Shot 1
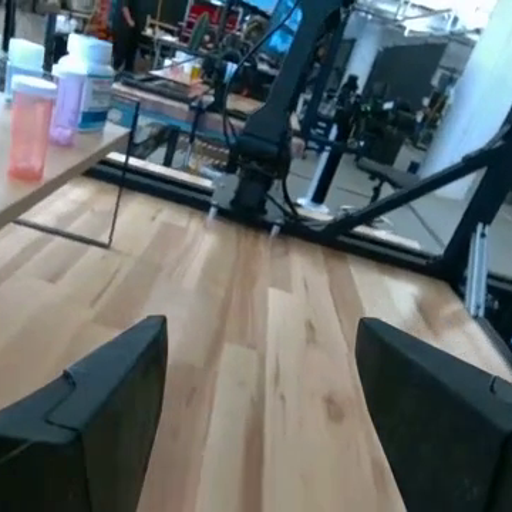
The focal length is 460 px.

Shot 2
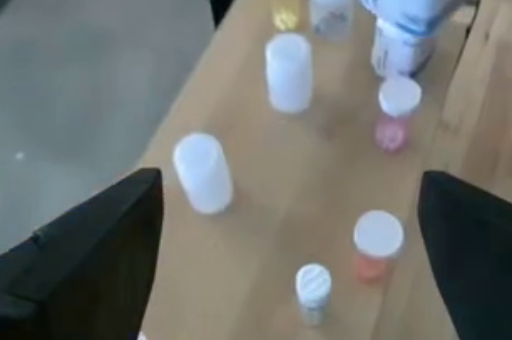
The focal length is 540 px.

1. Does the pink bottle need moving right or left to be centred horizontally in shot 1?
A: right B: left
A
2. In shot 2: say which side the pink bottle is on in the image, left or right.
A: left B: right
B
